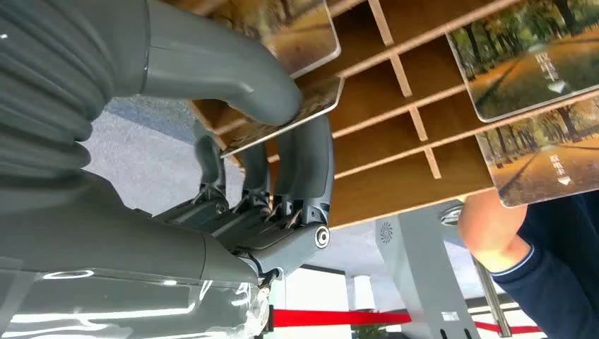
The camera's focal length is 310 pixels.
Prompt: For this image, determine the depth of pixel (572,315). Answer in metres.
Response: 0.446 meters

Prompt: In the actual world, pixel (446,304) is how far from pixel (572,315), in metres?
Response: 0.471 meters

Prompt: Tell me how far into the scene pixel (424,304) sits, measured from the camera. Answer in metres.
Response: 0.867 meters

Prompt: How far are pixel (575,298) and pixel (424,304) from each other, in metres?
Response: 0.462 meters

